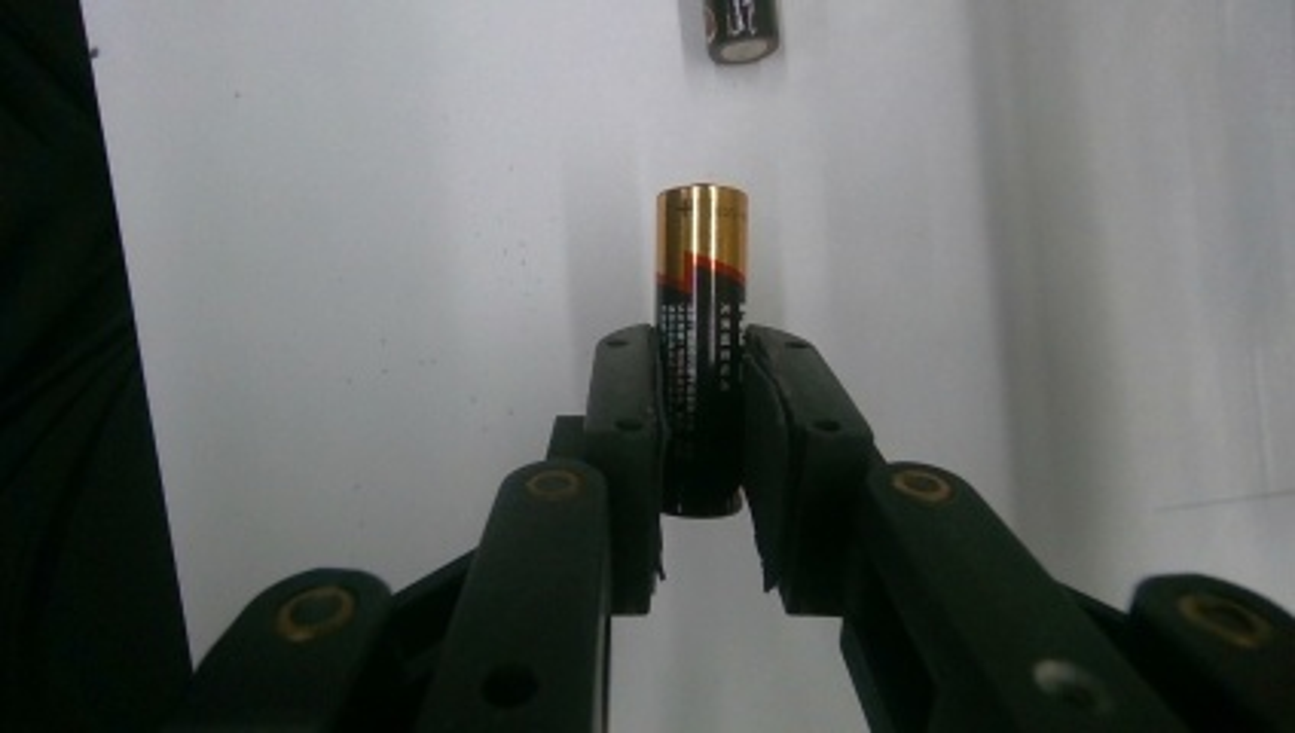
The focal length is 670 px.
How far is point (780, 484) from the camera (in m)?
0.080
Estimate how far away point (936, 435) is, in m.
0.142
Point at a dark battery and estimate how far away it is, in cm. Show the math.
Position in the image: (740, 47)
Edge pixels: (707, 32), (777, 32)
Size in pixels = 777 - 707 = 70 px
Real size ~ 1.3 cm
Distance = focal length * real size / size in pixels = 670 * 1.3 / 70 = 12.4 cm
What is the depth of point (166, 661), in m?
0.217
